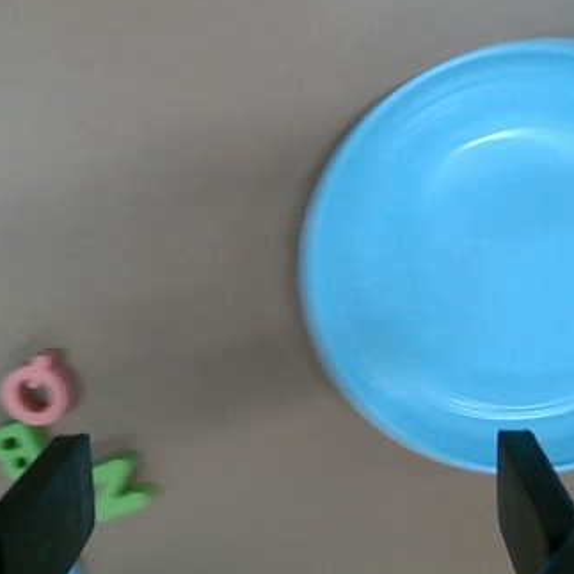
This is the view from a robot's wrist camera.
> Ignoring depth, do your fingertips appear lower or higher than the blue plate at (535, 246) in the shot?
Lower.
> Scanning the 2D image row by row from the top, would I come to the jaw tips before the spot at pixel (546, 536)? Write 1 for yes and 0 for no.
1.
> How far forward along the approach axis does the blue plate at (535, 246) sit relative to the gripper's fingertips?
15.7 cm.
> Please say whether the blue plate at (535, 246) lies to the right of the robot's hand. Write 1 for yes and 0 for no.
1
